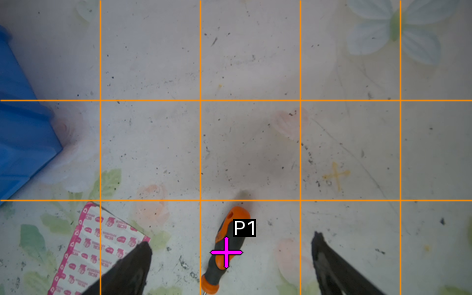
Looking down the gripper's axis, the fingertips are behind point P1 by 1.4 inches.
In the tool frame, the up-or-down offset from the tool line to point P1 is 2.2 inches down.
